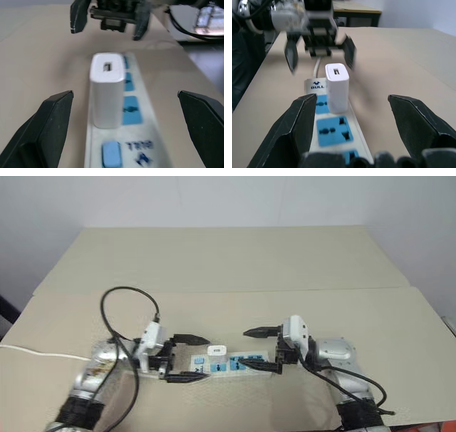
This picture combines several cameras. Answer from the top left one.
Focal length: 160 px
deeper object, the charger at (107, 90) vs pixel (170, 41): Pixel (170, 41)
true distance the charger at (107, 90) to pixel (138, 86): 75mm
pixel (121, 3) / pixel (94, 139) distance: 166mm
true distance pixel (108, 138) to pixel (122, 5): 162mm
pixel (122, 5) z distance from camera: 203mm
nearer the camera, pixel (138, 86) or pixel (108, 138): Pixel (108, 138)
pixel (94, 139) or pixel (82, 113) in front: Pixel (94, 139)
